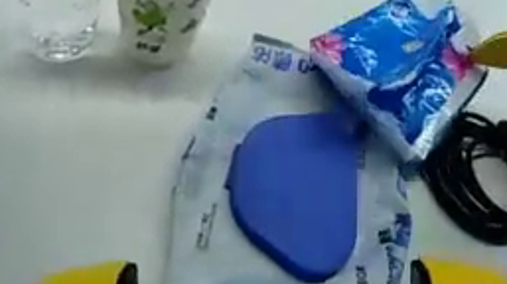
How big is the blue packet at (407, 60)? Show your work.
Real size ≈ 9.7 cm
Edge pixels: (365, 15), (457, 113)
Size in the image = √((457 - 365)² + (113 - 15)²) = 134 px
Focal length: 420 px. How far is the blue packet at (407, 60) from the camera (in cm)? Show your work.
Depth = focal length × real size / size in the image = 420 × 9.7 / 134 = 30.4 cm
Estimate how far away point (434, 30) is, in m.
0.30
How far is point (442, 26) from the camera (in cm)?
29.9
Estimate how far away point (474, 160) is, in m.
0.29
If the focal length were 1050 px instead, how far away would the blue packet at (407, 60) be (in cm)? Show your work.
Depth = focal length × real size / size in the image = 1050 × 9.7 / 134 = 76.0 cm
